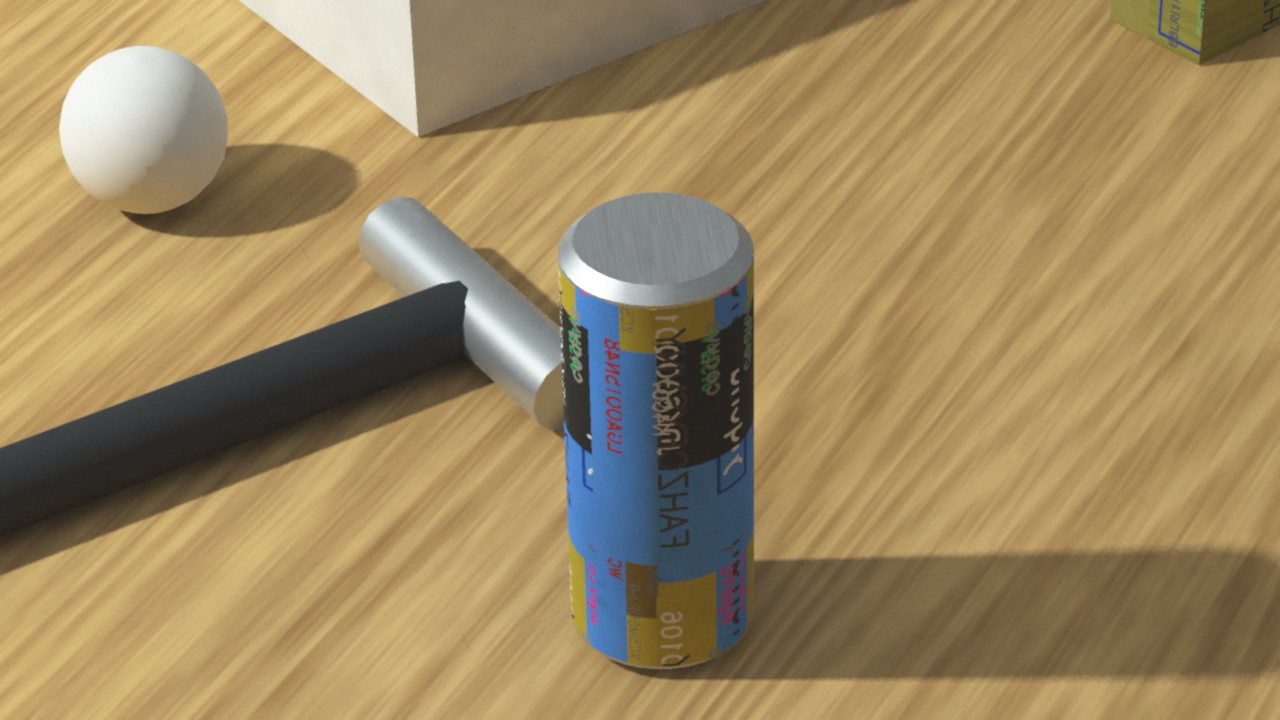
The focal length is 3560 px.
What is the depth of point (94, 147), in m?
1.184
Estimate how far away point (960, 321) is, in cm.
115.8
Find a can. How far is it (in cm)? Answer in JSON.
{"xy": [659, 428], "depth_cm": 96.4}
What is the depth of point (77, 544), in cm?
107.1
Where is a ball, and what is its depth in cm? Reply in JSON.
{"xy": [143, 129], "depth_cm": 118.0}
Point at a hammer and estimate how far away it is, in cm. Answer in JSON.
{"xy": [306, 373], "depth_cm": 110.4}
